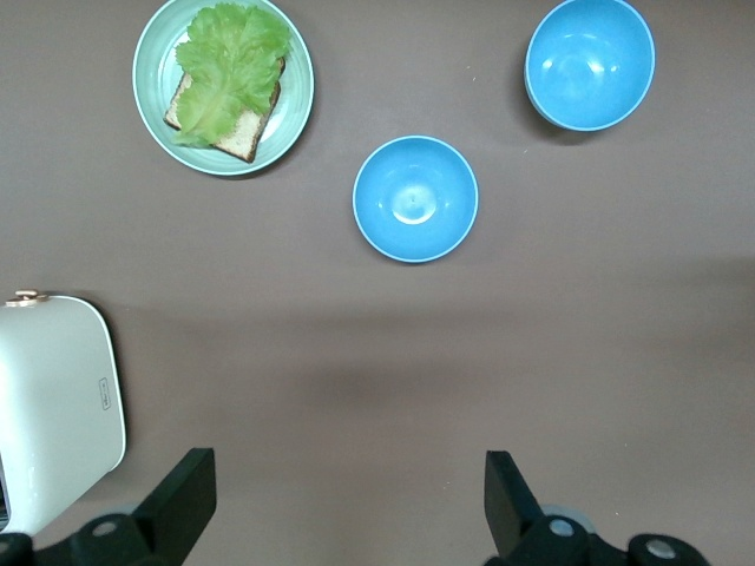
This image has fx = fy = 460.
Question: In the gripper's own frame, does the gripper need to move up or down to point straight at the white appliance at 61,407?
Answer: In the gripper frame, pointing straight at the white appliance at 61,407 requires the gripper to move down.

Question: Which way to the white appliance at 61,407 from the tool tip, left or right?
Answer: The lateral correction needed for the white appliance at 61,407 is to the left.

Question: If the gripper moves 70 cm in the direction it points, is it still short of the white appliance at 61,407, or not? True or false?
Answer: False

